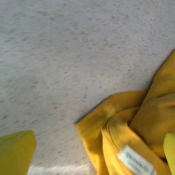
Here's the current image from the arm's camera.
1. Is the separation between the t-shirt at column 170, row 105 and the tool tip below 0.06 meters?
No.
